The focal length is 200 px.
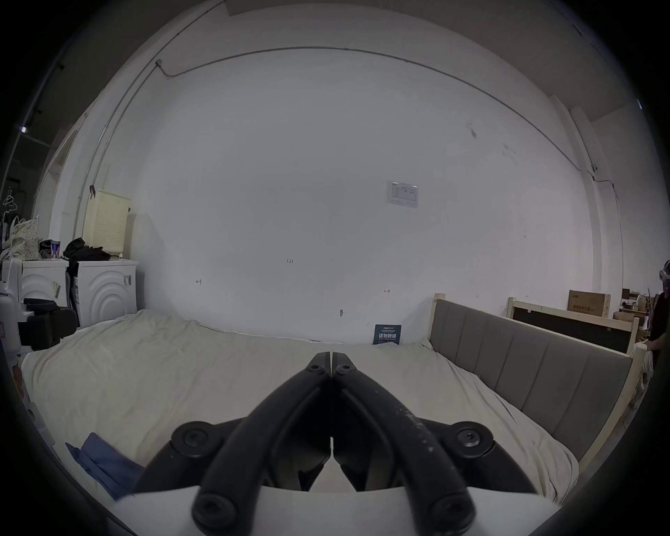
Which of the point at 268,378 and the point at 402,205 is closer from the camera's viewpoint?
the point at 268,378

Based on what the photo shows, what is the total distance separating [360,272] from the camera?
46.93 inches

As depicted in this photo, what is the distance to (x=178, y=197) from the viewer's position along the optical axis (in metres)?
1.132

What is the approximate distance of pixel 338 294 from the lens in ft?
3.891

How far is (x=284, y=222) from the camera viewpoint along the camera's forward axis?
3.835 ft

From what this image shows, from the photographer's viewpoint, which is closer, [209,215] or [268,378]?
[268,378]

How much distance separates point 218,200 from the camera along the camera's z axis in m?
1.146

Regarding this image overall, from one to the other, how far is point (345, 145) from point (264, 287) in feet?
3.513

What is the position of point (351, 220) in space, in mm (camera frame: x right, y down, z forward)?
(102, -297, 1188)

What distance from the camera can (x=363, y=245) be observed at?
3.911 ft

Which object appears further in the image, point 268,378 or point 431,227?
point 431,227

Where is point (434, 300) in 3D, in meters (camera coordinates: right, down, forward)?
(0.634, 0.203, 1.161)

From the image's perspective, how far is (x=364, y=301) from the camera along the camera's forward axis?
3.914 ft

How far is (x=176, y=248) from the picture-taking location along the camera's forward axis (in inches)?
44.82

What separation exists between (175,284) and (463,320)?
1823 mm

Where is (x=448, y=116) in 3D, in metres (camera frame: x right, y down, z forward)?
(0.984, -1.322, 1.204)

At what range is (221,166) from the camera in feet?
3.741

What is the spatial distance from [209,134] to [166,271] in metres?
1.123

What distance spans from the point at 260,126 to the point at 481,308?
2.135m

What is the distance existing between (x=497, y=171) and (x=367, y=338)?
177.1 cm

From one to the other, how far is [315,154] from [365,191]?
413 mm
